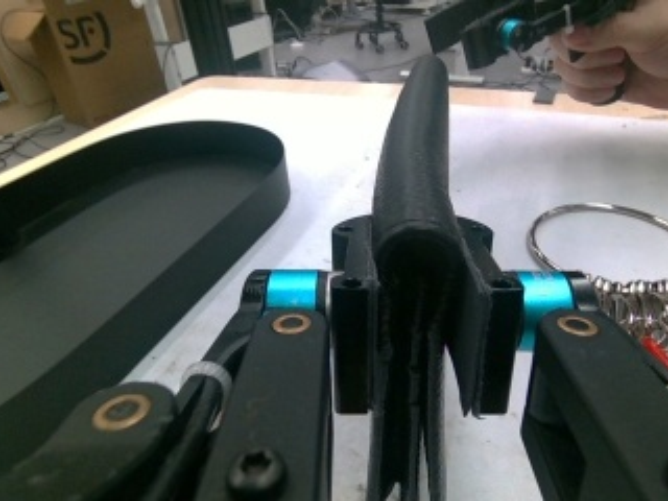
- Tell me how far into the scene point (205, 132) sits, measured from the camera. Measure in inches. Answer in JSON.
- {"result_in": 14.2}
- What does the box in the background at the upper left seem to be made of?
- It seems to be made of brown cardboard.
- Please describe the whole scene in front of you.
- Your black gripper with bright blue parts is holding a folded, dark, leathery-looking item above a white tabletop. A black tray with a rounded end is on the left, and a metal ring with a bunch of shiny metal pieces is on the right. In the background there's a cardboard box, an office chair's base and a hand holding a black device.
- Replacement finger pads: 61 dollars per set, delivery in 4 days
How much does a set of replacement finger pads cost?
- A set of replacement finger pads costs 61 dollars.
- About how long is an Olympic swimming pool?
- 50 metres
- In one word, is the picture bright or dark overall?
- Bright
